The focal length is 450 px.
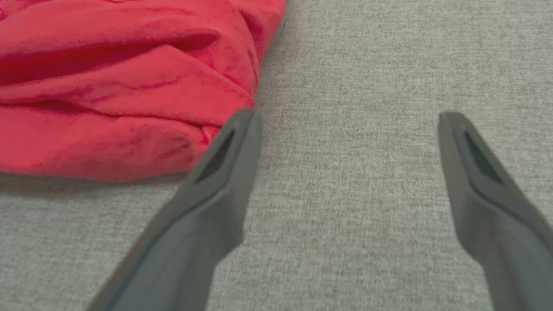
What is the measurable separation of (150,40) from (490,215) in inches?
5.15

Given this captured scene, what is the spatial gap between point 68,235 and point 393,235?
11.6 cm

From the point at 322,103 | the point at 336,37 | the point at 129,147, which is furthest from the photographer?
the point at 336,37

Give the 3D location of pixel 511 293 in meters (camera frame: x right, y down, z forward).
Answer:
(0.037, 0.022, 0.070)

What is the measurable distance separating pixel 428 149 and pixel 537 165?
3.7 cm

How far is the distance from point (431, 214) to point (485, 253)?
0.226 feet

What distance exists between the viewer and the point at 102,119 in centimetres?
16.7

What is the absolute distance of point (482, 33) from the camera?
186 millimetres

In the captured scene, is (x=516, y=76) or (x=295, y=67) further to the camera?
(x=295, y=67)

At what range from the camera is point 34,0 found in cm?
19.7

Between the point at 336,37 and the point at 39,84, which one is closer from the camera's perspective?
the point at 39,84

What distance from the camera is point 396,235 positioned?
0.147m

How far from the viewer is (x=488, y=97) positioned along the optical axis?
0.546ft

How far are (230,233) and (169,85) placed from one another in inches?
3.51

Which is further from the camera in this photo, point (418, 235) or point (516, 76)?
point (516, 76)

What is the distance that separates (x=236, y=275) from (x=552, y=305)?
105mm

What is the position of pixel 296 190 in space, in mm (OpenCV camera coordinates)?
(7, 12, 164)

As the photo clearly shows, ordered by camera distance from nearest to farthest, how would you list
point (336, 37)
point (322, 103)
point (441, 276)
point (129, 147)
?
point (441, 276), point (129, 147), point (322, 103), point (336, 37)

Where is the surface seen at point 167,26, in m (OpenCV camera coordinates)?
(-0.039, -0.046, 0.162)

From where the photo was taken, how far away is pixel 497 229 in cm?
7.6

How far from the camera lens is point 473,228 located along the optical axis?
83mm

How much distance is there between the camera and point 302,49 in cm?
20.2

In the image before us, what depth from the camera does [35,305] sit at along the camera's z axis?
0.167 meters
